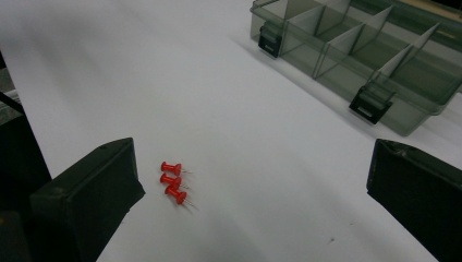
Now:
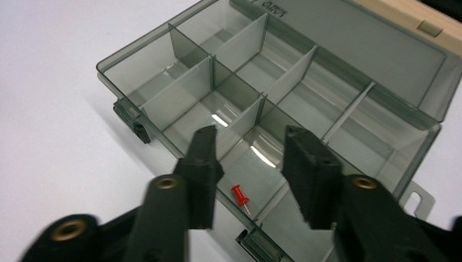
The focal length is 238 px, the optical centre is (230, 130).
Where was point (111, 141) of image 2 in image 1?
[249, 57]
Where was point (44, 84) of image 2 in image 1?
[197, 27]
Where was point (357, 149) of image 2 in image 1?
[425, 75]
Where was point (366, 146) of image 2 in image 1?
[432, 74]
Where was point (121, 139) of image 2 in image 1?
[255, 56]
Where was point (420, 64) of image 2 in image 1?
out of view
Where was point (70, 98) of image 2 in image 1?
[216, 35]
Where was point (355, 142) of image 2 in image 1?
[423, 71]
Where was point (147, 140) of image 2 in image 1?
[277, 54]
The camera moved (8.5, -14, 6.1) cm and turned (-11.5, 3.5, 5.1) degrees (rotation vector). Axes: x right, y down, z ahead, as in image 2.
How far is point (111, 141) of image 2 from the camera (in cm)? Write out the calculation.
In image 1: (249, 57)
Lens distortion: small
With the camera's turn undone = (249, 57) rotated by (11.5, -3.5, -5.1) degrees = (226, 0)
Disparity in y = 0 − 141 = -141 px
Pixels from centre = 0 − 130 = -130 px
Depth = (focal length × move down − pixels from centre × move ahead) / disparity = (238 × (-14) − (-130) × 6.1) / (-141) = (-3332 − (-793)) / (-141) = -2539 / (-141) = 18.0 cm
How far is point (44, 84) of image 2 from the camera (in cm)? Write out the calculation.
In image 1: (197, 27)
Lens distortion: small
With the camera's turn undone = (197, 27) rotated by (11.5, -3.5, -5.1) degrees = (165, -33)
Disparity in x = 165 − 44 = 121 px
Pixels from centre = 165 − 230 = -65 px
Depth = (focal length × move right − pixels from centre × move ahead) / disparity = (238 × 8.5 − (-65) × 6.1) / 121 = (2023 − (-396.5)) / 121 = 2419.5 / 121 = 20.0 cm
